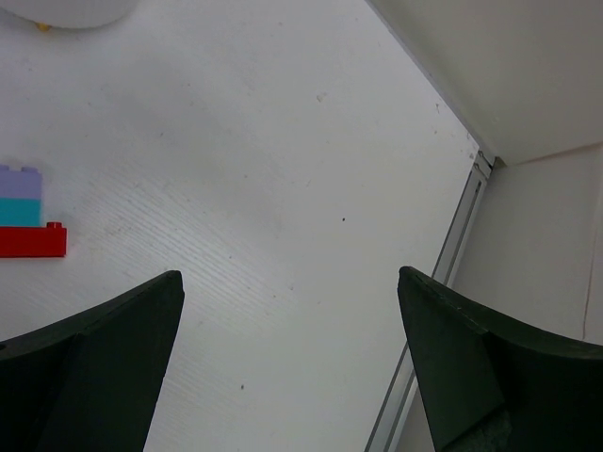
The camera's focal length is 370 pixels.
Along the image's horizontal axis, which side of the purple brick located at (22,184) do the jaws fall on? Right
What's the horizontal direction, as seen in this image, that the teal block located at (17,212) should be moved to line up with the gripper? Right
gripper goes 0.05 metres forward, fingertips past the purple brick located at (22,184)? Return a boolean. False
